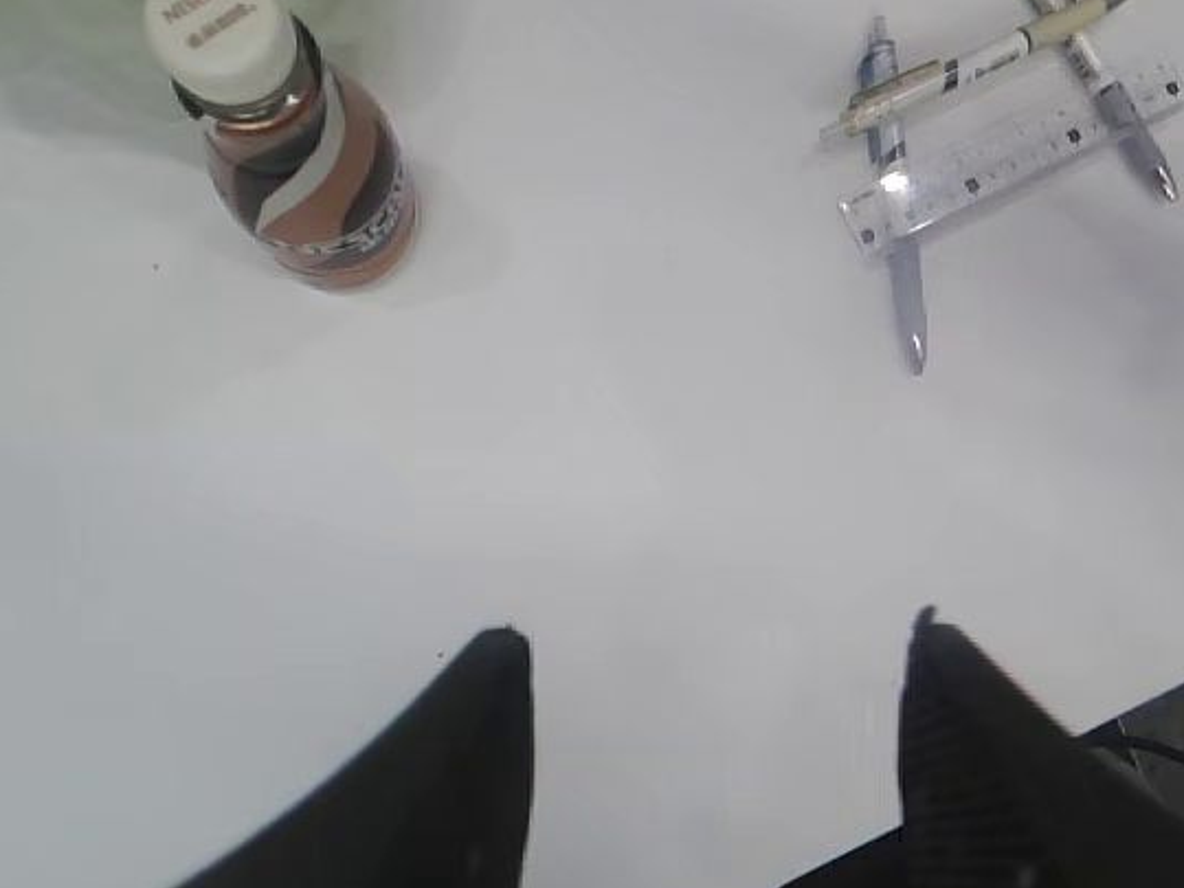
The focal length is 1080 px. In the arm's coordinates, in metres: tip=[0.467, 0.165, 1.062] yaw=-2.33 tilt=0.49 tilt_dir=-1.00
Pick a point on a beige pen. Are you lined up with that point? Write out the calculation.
Beige pen: at (932, 80)
Spot straight below the gripper: (605, 583)
Offset right in the picture: about 0.125 m
Offset up in the picture: about 0.201 m
Picture right, in the arm's axes = (cos(yaw), sin(yaw)) = (cos(-2.33), sin(-2.33)) = (-0.688, -0.725)
Picture up, in the arm's axes = (-sin(yaw), cos(yaw)) = (0.725, -0.688)
Move = offset right * picture right + offset up * picture up = 0.125 * (-0.688, -0.725) + 0.201 * (0.725, -0.688) = (0.060, -0.229) m
New position = tip + move = (0.467, 0.165) + (0.060, -0.229) = (0.527, -0.064) m
Length of the move = sqrt(0.060^2 + (-0.229)^2) = 0.237 m
Lined up (within 0.02 m)? 0.237 >= 0.02, so no
